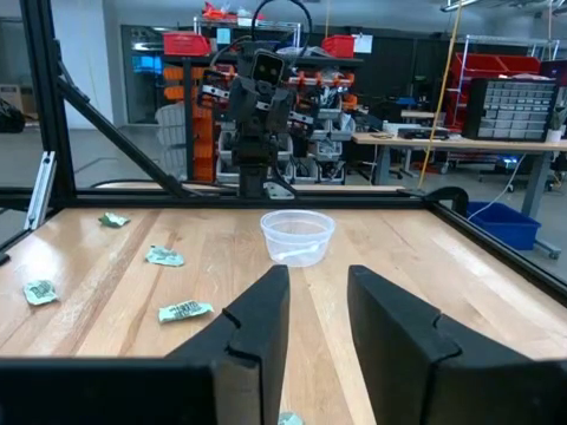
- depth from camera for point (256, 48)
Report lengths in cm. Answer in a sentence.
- Seen from the camera, point (256, 48) lies at a depth of 60.5 centimetres.
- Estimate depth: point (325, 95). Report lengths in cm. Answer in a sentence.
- From the viewpoint of this photo, point (325, 95) is 221.0 centimetres away.
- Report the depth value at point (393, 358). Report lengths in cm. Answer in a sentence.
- Point (393, 358) sits 7.3 centimetres from the camera.
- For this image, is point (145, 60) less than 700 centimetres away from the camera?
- yes
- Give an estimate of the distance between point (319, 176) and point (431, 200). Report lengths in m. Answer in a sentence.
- Taking depth into account, point (319, 176) and point (431, 200) are 1.590 metres apart.
